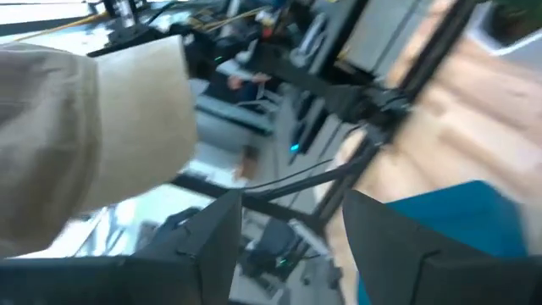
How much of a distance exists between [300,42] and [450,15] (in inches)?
26.11

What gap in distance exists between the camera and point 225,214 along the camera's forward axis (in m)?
0.079

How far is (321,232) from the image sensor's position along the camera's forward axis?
0.830m

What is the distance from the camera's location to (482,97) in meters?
0.475

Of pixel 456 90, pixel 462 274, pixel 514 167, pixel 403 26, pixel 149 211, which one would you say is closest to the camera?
pixel 462 274

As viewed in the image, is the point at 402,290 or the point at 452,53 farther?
the point at 452,53

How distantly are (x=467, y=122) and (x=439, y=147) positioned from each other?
0.066 metres

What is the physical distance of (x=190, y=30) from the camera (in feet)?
1.420

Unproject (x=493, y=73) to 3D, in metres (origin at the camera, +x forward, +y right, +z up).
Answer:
(0.471, 0.390, 0.140)

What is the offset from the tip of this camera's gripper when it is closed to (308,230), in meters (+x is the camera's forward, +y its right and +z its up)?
(0.700, 0.108, -0.205)

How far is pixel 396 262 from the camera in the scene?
71mm

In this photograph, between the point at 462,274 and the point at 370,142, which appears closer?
the point at 462,274

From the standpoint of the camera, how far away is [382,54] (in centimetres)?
264.6

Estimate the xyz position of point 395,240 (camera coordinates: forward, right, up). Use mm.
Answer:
(71, 33, -22)

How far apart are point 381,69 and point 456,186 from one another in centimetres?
247.2

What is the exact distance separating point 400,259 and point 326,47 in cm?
98.1

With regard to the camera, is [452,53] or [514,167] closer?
[514,167]

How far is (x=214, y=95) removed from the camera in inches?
227.21

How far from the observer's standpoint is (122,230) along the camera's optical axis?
16.013ft

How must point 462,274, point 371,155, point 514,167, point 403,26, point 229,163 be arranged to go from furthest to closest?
1. point 229,163
2. point 403,26
3. point 371,155
4. point 514,167
5. point 462,274

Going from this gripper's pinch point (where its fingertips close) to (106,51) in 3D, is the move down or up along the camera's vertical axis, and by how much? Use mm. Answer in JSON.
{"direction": "up", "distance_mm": 121}

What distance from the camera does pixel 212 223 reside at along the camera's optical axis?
0.243 ft

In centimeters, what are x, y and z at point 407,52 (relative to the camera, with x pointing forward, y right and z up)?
(72.8, 37.2, 27.2)

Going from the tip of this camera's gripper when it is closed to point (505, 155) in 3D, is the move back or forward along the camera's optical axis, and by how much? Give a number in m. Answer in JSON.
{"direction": "forward", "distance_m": 0.297}

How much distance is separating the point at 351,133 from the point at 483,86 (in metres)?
0.402

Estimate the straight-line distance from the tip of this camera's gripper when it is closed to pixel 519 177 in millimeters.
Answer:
433
